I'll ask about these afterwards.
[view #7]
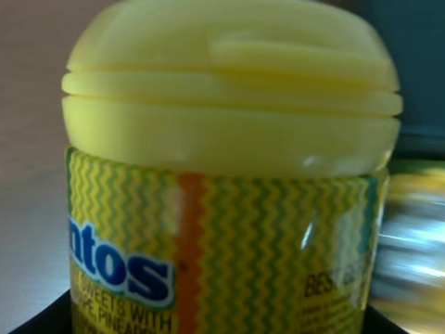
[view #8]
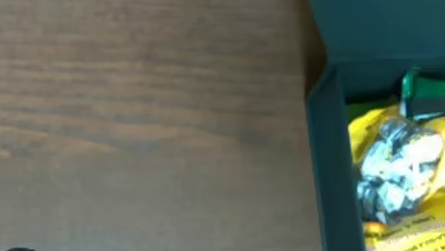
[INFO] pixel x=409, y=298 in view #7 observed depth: 184mm.
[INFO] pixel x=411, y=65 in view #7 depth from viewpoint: 189mm.
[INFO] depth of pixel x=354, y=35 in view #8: 314mm.
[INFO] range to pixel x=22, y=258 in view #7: 202mm.
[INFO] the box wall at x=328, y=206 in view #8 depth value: 344mm.
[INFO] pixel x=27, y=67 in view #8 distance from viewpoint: 384mm.
